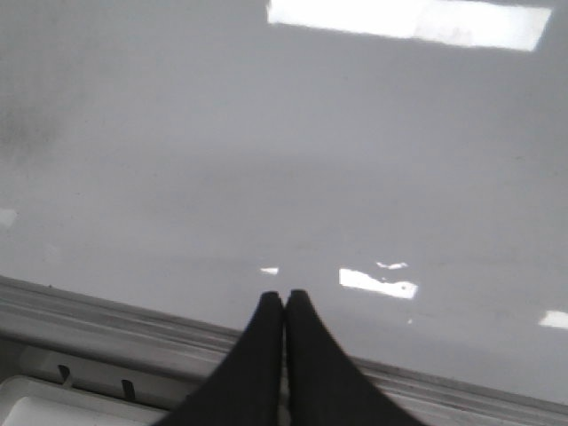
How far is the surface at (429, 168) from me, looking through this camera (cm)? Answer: 17.5 centimetres
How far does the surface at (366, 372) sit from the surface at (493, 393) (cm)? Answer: 4.7 centimetres
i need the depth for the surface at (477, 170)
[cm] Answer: 17.3 centimetres
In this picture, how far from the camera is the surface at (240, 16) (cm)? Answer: 17.2 centimetres
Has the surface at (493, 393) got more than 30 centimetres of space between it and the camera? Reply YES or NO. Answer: NO
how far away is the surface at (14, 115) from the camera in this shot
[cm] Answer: 17.6 centimetres
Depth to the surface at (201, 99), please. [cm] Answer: 17.3 centimetres
